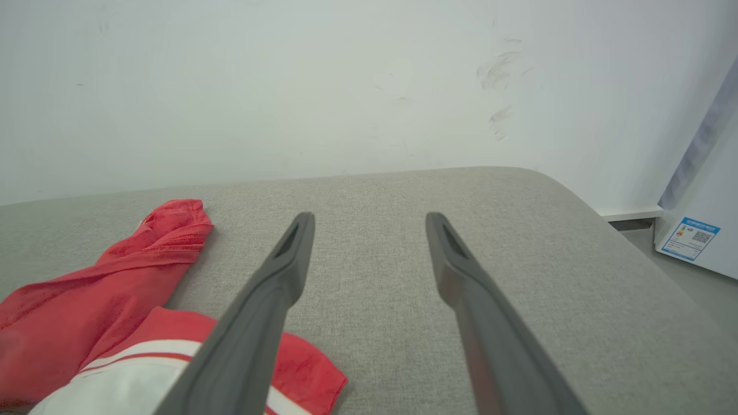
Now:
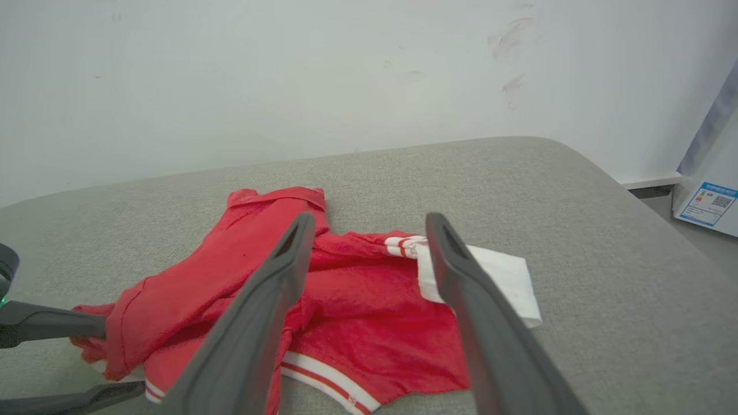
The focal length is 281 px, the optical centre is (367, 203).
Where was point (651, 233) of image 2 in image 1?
[637, 274]
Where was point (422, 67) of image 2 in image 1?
[412, 94]
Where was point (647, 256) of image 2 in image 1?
[634, 300]
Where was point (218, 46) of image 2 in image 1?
[206, 61]
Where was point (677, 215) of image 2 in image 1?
[658, 249]
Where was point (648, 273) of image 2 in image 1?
[636, 319]
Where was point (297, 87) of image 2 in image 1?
[285, 106]
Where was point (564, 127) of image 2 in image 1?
[549, 159]
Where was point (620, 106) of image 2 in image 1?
[603, 141]
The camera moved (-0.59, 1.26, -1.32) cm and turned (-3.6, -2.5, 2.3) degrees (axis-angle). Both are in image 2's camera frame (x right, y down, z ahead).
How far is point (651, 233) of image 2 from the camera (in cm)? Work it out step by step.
Same point in image 1: (637, 274)
Lens distortion: too large to triangulate
Estimated depth: about 26.5 cm
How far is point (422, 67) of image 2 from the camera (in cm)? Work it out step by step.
Same point in image 1: (412, 94)
Lens distortion: small
Corrected for the turn = (412, 94) rotated by (3.6, 2.5, -2.3) degrees = (421, 70)
Disparity in y = 70 - 67 = 3 px, too small to triangulate
Estimated depth: about 56.5 cm
